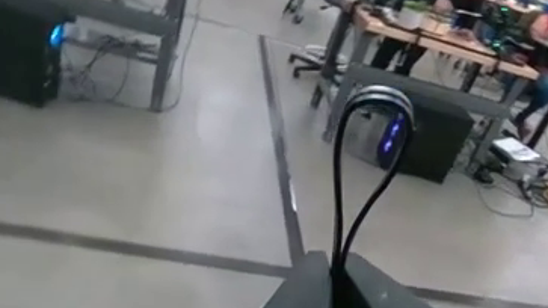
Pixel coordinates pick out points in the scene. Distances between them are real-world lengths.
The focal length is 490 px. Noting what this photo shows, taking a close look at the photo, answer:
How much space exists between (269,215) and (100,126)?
42.00 inches

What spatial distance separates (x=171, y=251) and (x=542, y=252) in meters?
2.301

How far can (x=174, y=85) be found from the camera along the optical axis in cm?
348.2

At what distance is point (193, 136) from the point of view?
2.903m

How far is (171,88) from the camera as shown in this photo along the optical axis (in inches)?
134.43

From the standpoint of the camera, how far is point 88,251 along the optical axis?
72.50 inches

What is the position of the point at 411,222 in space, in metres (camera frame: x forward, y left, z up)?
(2.784, -0.800, -0.399)

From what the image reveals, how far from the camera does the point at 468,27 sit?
3466 millimetres

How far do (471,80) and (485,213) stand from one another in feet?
3.695

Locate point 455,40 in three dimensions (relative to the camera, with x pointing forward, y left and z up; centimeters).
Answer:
(320.1, -119.2, 74.5)

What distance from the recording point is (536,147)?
4.246 meters

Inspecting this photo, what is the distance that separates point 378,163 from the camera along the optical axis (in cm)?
338.5

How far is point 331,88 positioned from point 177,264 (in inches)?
89.43

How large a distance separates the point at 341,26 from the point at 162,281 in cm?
248.1

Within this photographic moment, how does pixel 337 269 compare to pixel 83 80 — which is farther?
pixel 83 80

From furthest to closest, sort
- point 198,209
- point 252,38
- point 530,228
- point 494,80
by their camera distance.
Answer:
1. point 252,38
2. point 494,80
3. point 530,228
4. point 198,209

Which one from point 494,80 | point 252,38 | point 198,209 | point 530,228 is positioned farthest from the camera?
point 252,38

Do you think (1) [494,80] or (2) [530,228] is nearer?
(2) [530,228]

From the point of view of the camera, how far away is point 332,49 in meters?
3.722

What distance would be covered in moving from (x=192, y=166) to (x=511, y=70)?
7.386ft

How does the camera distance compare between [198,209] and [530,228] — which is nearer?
[198,209]

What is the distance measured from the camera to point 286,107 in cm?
373.2

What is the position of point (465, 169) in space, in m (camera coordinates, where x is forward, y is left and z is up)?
(3.676, -1.471, -0.123)
